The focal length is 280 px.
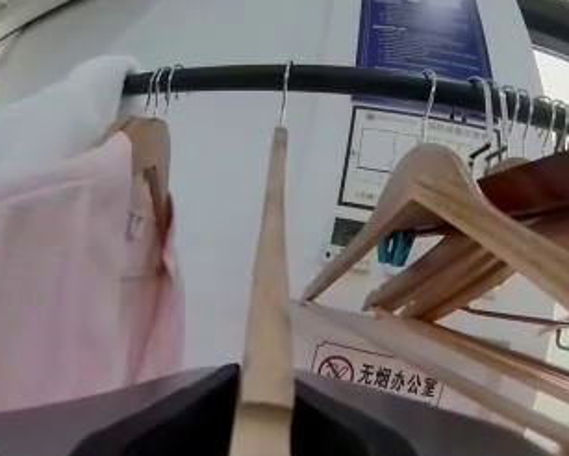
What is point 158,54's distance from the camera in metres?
0.729

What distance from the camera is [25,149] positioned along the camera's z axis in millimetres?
186

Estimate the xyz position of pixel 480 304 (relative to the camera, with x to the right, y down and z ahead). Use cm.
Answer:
(34.1, 13.0, 43.4)

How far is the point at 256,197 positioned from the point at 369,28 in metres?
0.491

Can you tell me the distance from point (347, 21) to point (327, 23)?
2.03 inches

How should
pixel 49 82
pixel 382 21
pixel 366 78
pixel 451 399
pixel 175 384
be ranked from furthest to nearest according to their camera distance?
1. pixel 49 82
2. pixel 382 21
3. pixel 451 399
4. pixel 366 78
5. pixel 175 384

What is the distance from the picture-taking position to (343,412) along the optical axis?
0.070m

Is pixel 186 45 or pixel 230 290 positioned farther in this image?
pixel 186 45

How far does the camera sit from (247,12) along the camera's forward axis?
2.278ft

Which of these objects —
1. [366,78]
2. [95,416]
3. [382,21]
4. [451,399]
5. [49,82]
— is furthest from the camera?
[49,82]

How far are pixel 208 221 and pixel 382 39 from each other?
568 mm

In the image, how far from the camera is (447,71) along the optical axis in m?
0.523

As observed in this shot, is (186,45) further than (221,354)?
Yes

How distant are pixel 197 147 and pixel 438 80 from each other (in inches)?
20.04

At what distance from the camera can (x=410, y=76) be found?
20.5 centimetres

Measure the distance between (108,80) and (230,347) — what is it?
1.535 feet

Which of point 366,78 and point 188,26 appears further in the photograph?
point 188,26

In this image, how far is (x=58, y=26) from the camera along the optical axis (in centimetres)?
99.6

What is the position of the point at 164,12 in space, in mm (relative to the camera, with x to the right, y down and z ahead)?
(-401, -768, 783)

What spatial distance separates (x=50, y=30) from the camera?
1.013 metres

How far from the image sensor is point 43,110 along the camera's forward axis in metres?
0.216

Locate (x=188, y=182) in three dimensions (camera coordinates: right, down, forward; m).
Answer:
(-0.208, -0.100, 0.578)

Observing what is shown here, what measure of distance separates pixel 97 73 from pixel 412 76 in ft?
1.002
